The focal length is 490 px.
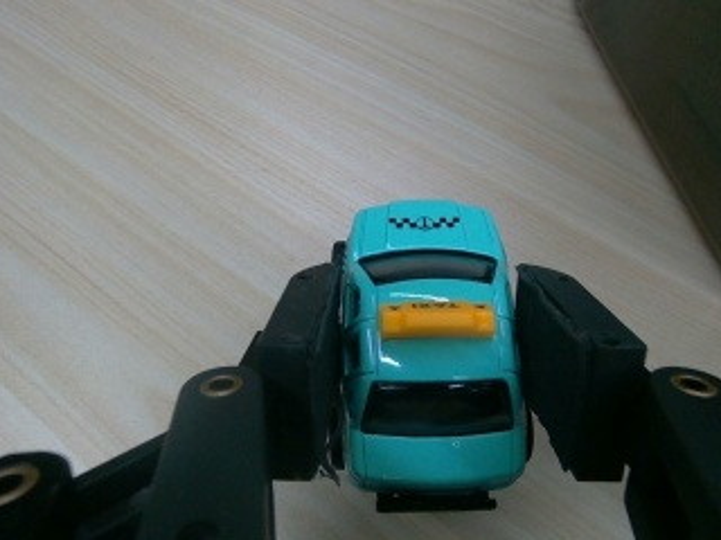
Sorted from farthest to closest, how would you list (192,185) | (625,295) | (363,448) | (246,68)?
(246,68), (192,185), (625,295), (363,448)

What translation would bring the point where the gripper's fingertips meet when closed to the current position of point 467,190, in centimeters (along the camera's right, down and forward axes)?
(2.4, -3.5, 6.3)

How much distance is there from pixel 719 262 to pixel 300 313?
153 mm

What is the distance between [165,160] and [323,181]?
5.9 cm

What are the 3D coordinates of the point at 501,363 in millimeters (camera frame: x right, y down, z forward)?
(24, 16, 82)

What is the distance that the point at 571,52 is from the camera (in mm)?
209

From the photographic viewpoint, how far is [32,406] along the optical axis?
142 millimetres

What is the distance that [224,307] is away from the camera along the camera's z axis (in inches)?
6.11

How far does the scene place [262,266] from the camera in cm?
16.1

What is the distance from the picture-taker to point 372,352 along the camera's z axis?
0.083m

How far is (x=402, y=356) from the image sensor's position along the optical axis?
0.083m

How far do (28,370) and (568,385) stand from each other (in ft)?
0.488

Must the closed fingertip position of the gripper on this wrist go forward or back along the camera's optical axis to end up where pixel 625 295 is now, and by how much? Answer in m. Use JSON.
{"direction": "forward", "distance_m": 0.042}

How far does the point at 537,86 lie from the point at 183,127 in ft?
0.469

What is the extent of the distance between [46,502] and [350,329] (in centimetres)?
4.9

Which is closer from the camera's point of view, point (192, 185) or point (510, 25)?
point (192, 185)

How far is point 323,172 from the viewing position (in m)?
0.179

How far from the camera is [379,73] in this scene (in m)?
0.204

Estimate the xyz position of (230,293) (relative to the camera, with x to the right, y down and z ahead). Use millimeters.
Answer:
(-41, 8, 157)

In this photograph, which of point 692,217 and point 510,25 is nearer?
point 692,217

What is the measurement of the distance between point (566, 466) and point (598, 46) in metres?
0.199

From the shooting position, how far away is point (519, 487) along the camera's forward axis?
12.9cm

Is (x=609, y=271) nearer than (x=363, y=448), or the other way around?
(x=363, y=448)

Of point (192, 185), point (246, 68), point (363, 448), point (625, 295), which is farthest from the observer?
point (246, 68)

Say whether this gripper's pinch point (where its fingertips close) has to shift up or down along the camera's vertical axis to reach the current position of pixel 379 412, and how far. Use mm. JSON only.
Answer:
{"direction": "down", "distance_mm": 17}

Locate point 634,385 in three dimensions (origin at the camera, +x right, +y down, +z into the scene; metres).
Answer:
(0.040, 0.017, 0.068)

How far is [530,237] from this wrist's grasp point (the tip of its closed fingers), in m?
0.071
